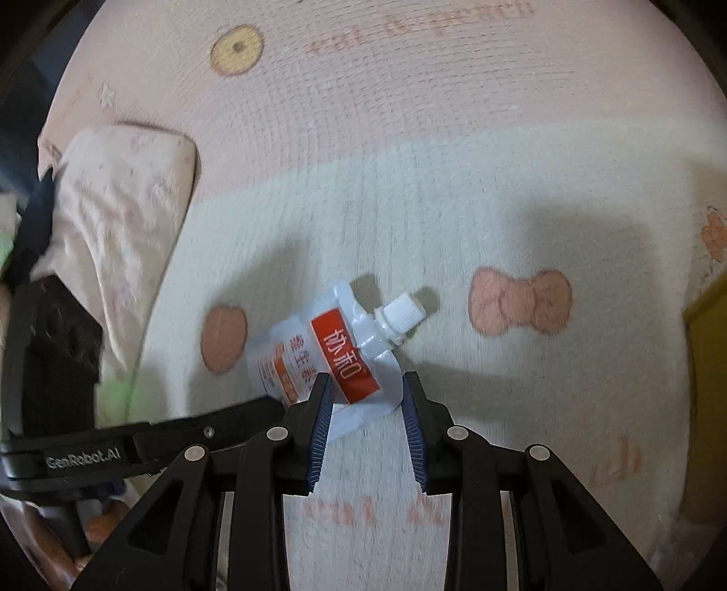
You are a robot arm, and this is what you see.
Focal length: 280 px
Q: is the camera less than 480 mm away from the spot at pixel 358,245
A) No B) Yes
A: B
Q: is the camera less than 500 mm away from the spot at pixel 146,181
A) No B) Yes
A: B
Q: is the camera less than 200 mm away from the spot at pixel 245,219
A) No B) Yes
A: A
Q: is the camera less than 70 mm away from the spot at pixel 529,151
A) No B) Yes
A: A
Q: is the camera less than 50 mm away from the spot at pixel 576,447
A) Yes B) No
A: B
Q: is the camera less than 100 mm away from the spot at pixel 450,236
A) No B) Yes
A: A
